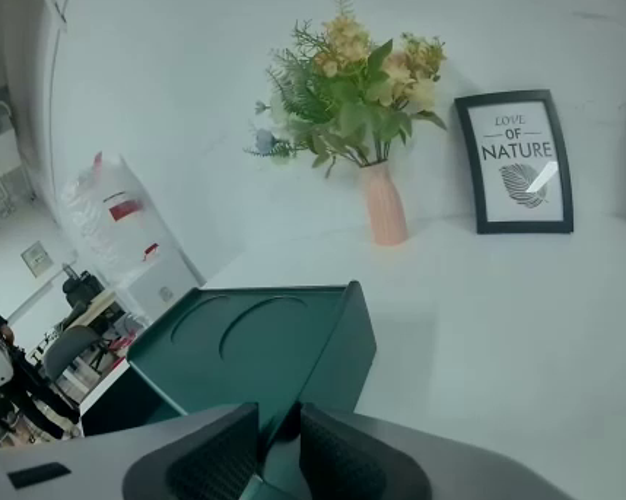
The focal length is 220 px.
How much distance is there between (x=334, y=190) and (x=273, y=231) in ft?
0.682

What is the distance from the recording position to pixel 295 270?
0.407 metres

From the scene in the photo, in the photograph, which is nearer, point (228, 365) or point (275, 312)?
point (228, 365)

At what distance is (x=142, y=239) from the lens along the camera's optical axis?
2.517 feet

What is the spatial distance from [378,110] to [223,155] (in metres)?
0.423

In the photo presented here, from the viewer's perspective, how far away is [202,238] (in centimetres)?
75.0

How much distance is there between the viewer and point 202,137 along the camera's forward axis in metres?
0.525

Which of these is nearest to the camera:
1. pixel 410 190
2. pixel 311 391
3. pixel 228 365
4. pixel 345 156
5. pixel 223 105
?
pixel 311 391

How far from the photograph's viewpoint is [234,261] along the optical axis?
593mm

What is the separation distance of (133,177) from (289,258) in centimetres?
81.9

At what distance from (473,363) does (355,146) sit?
1.016 feet

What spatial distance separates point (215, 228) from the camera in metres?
0.691

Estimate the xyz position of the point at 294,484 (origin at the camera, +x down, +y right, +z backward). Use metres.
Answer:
(0.126, -0.005, -0.078)

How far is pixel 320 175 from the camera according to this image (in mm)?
460

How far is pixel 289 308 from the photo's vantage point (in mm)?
180

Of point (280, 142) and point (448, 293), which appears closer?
point (448, 293)

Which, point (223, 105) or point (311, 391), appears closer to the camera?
point (311, 391)

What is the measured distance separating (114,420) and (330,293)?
11.80 inches

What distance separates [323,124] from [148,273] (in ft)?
2.755

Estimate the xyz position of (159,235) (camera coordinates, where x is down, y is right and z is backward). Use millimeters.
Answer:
(-88, -656, -830)

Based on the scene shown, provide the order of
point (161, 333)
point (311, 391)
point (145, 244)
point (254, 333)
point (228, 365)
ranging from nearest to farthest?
point (311, 391), point (228, 365), point (254, 333), point (161, 333), point (145, 244)

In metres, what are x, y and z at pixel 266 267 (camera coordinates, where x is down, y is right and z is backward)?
(0.036, -0.100, -0.469)

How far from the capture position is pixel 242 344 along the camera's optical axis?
0.156 metres
